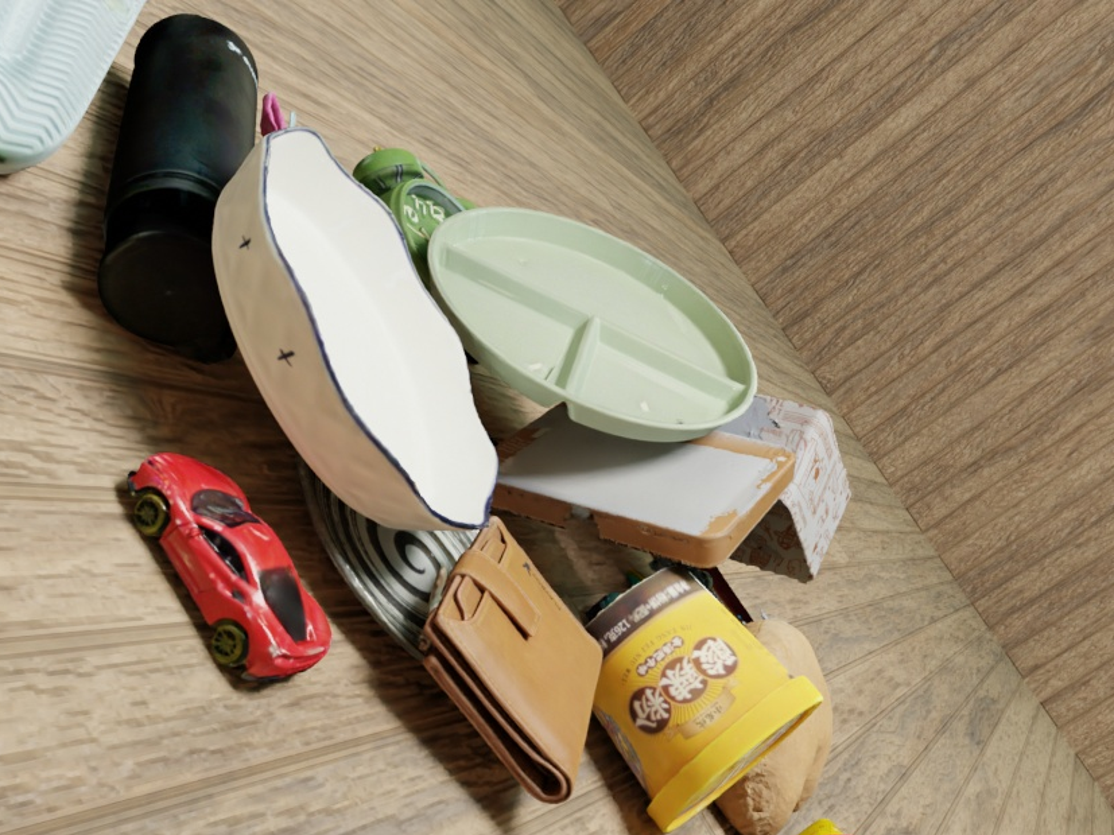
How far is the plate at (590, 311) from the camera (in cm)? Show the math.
Edge pixels: (428, 243), (750, 405)
True size across the line of sight ~ 23.4 cm
Size in pixels = sqrt((750 - 428)**2 + (405 - 243)**2) = 360 px
Focal length ~ 1240 px
Distance from the camera = focal length * true size / size in pixels = 1240 * 23.4 / 360 = 80.6 cm
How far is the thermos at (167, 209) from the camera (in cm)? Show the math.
Edge pixels: (196, 15), (161, 347)
True size across the line of sight ~ 17.3 cm
Size in pixels = sqrt((196 - 161)**2 + (347 - 15)**2) = 334 px
Distance from the camera = focal length * true size / size in pixels = 1240 * 17.3 / 334 = 64.2 cm
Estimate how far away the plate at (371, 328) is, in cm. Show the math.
Edge pixels: (262, 137), (476, 529)
True size across the line of sight ~ 21.5 cm
Size in pixels = sqrt((476 - 262)**2 + (529 - 137)**2) = 447 px
Distance from the camera = focal length * true size / size in pixels = 1240 * 21.5 / 447 = 59.6 cm
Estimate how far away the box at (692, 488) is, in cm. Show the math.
Edge pixels: (499, 450), (849, 495)
True size across the line of sight ~ 23.9 cm
Size in pixels = sqrt((849 - 499)**2 + (495 - 450)**2) = 353 px
Distance from the camera = focal length * true size / size in pixels = 1240 * 23.9 / 353 = 84.0 cm
